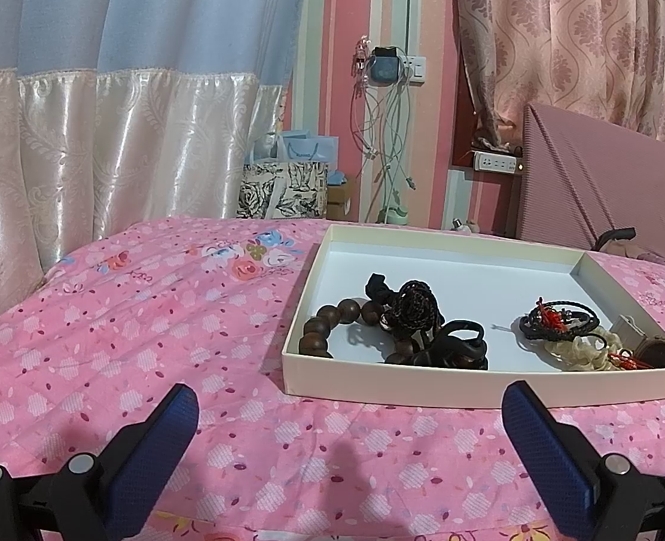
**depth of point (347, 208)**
106.3 centimeters

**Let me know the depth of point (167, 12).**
40.4 centimeters

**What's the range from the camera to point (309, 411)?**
21.0 centimeters

